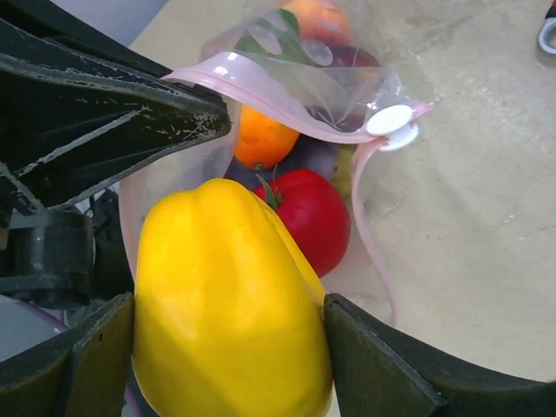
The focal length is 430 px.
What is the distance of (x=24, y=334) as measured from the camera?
0.51m

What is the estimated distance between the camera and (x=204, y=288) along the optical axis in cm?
13.1

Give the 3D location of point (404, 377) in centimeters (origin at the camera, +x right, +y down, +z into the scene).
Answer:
(2.1, 2.8, 7.1)

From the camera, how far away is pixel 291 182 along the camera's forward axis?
0.970 feet

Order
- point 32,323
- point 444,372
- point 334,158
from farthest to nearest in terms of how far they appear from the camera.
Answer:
point 32,323 → point 334,158 → point 444,372

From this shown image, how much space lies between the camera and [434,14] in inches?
15.19

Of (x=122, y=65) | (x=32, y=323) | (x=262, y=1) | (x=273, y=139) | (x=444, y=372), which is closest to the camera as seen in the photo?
(x=444, y=372)

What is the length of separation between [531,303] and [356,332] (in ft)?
0.88

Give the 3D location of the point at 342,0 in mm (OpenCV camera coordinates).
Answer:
(61, -202, 423)

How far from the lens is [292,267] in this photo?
5.50 inches

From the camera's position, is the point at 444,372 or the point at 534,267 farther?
the point at 534,267

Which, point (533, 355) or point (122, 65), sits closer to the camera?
point (122, 65)

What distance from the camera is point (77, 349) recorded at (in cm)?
8.0

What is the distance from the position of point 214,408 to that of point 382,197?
0.28 m

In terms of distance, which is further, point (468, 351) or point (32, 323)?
point (32, 323)

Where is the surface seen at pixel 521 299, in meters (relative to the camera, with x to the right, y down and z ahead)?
(0.172, 0.065, 0.316)

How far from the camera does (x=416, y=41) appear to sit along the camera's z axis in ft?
1.27

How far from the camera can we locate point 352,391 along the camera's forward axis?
95 mm

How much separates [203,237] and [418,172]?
0.27 metres

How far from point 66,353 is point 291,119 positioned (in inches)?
4.50

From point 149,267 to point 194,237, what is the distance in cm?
1.8

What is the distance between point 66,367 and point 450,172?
33.5 centimetres

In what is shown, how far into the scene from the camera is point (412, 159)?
367 millimetres
